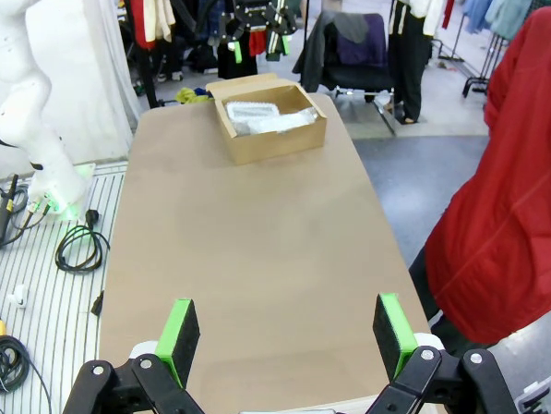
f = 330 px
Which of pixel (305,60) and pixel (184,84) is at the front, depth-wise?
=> Pixel (305,60)
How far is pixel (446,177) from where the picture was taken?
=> 7.0 ft
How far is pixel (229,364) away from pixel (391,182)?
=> 5.9 ft
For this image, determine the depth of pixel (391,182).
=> 6.8 ft
